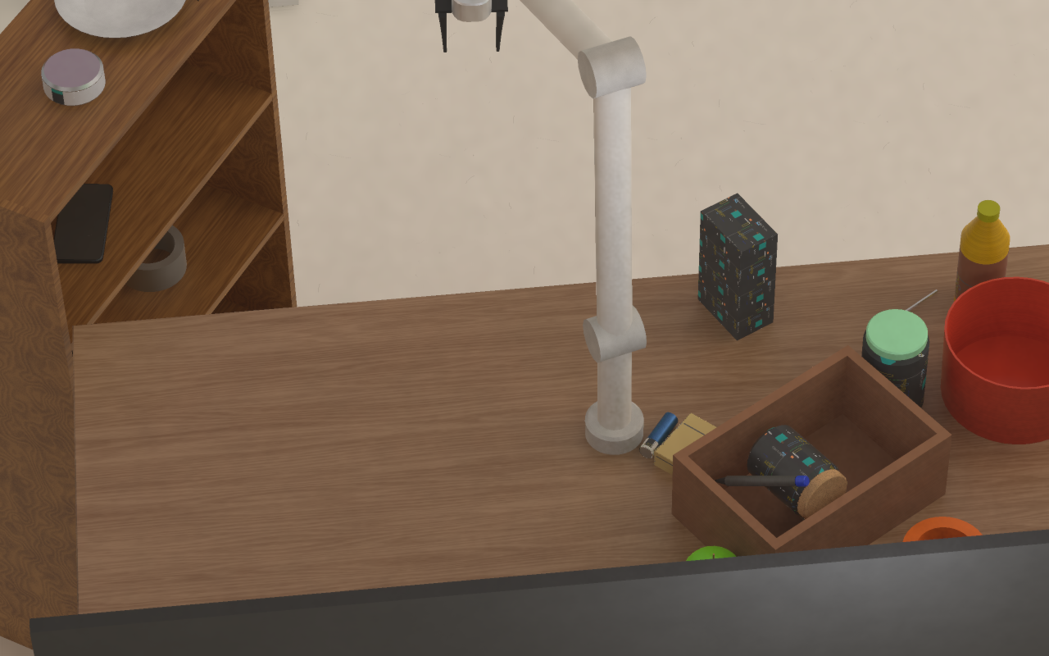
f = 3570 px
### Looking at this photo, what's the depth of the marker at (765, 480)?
About 4.55 metres.

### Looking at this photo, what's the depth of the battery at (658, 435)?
About 4.72 metres.

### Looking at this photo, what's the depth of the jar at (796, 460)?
About 4.55 metres.

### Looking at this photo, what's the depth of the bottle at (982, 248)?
About 4.78 metres.

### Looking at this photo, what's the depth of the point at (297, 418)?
About 4.78 metres.

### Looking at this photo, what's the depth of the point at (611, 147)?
About 4.33 metres.

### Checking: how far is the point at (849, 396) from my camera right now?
About 4.73 metres.

